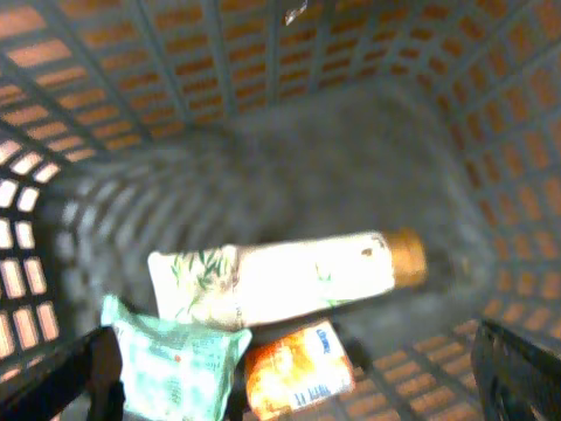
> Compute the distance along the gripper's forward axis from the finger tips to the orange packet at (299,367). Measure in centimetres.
Around 12.8 cm
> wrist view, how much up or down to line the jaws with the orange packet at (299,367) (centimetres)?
Down 15.2 cm
